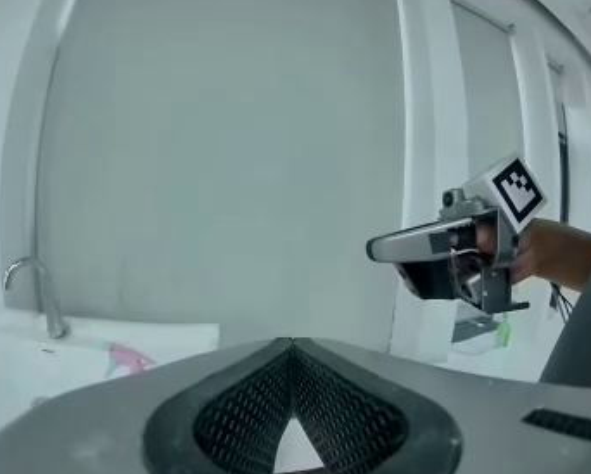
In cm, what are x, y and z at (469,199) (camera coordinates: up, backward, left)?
(3.7, -25.4, -18.9)

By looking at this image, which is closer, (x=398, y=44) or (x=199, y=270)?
(x=199, y=270)

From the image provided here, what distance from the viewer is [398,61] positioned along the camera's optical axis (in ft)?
3.410

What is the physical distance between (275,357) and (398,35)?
1.479 metres

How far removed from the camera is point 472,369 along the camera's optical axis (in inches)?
42.03

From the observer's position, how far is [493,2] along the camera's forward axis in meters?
1.041

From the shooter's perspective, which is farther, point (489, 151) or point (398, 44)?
point (489, 151)

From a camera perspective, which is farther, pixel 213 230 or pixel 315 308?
pixel 315 308

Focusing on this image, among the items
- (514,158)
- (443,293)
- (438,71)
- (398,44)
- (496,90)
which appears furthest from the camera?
(496,90)

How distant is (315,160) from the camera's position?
0.997 m

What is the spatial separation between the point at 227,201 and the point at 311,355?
2.912 feet

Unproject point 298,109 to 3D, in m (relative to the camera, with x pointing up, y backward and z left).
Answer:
(0.501, -0.956, -0.013)

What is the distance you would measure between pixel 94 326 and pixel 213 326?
392 millimetres

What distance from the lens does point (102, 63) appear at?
74.4 centimetres

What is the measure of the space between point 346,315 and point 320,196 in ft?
1.717

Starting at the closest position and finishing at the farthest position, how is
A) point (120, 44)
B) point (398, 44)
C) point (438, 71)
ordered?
point (120, 44) < point (438, 71) < point (398, 44)

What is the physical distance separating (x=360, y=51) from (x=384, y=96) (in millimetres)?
235

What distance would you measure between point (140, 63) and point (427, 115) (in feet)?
3.883

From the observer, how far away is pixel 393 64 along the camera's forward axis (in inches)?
40.75

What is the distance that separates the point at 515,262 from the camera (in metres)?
0.219

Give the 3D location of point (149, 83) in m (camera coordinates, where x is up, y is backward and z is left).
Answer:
(0.573, -0.806, 0.553)

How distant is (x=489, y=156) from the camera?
1230 mm

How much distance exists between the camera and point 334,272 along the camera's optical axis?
1071mm
